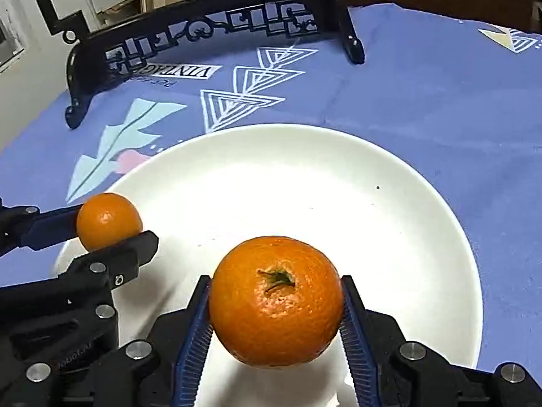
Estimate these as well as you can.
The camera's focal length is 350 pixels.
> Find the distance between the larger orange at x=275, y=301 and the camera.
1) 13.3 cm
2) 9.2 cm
2) 9.2 cm
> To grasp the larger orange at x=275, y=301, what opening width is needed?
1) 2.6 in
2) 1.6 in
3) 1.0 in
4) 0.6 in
2) 1.6 in
